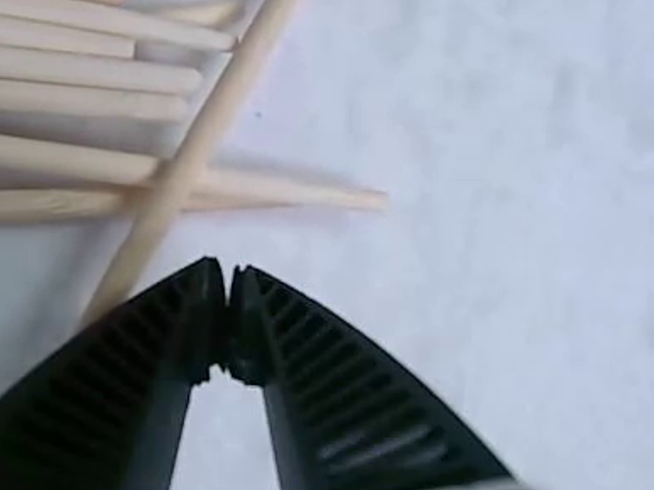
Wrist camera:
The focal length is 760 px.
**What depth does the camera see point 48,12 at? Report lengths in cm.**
14.0 cm.

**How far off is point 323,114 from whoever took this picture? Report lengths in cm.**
16.4 cm.

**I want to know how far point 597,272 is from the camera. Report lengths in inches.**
7.2 in.

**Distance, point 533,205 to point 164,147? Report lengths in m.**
0.084 m.

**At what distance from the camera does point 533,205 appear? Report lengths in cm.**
17.7 cm.

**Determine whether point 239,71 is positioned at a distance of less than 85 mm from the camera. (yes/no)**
No.

